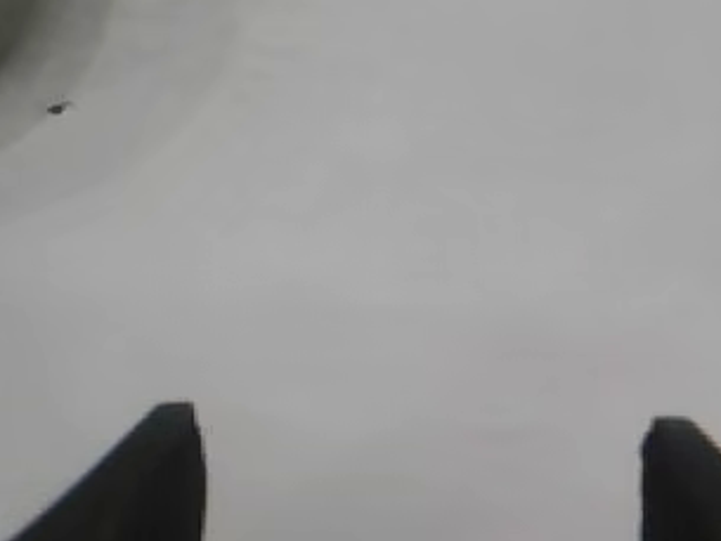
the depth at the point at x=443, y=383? Roughly 361 mm.
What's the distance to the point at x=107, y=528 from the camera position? Roughly 96 mm.
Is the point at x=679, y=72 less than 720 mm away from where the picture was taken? Yes.
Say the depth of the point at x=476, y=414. Roughly 355 mm.
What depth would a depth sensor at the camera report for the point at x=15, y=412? Roughly 364 mm.
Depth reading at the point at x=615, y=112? Roughly 417 mm.
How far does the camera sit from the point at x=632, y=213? Roughly 393 mm.
